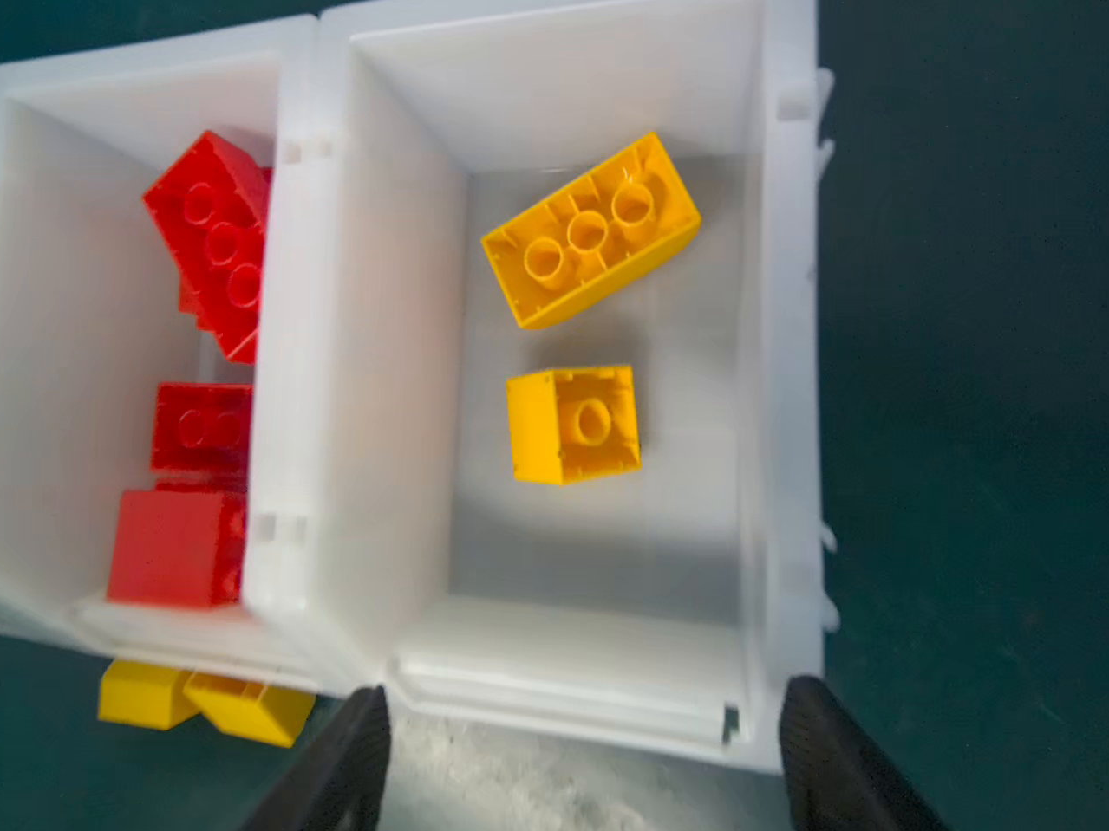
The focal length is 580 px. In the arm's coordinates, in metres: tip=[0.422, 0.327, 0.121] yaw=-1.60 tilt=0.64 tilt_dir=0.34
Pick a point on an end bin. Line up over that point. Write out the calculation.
End bin: pixel (556, 83)
Going straight down, the gripper lands at: (634, 589)
Offset right in the picture ~ -0.012 m
Offset up in the picture ~ 0.134 m
Picture right, in the arm's axes = (cos(yaw), sin(yaw)) = (cos(-1.60), sin(-1.60)) = (-0.029, -1.000)
Picture up, in the arm's axes = (-sin(yaw), cos(yaw)) = (1.000, -0.029)
Move = offset right * picture right + offset up * picture up = -0.012 * (-0.029, -1.000) + 0.134 * (1.000, -0.029) = (0.134, 0.008) m
Target = tip + move = (0.422, 0.327) + (0.134, 0.008) = (0.556, 0.335) m
Length of the move = sqrt(0.134**2 + 0.008**2) = 0.134 m
Lined up before moving (within 0.02 m)? 0.134 >= 0.02, so no
